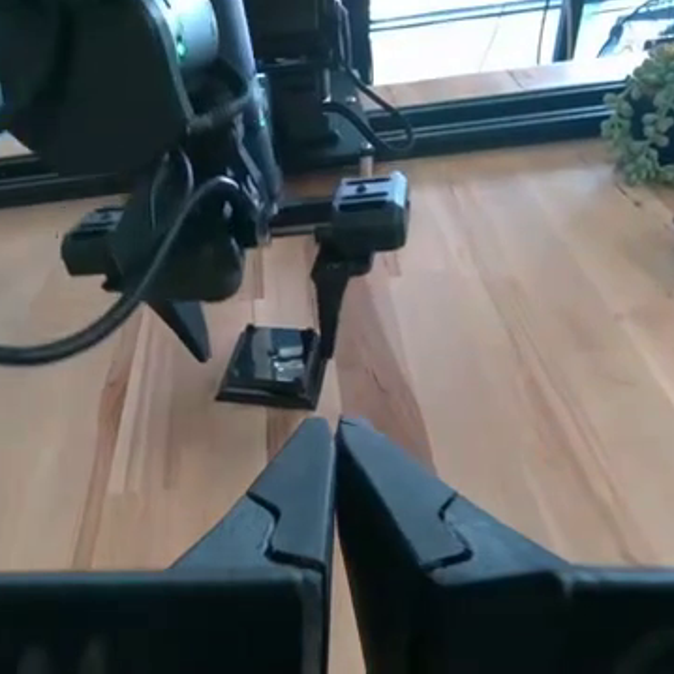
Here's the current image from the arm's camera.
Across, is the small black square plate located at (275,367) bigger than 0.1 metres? no
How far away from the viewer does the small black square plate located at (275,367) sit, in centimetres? 38 centimetres
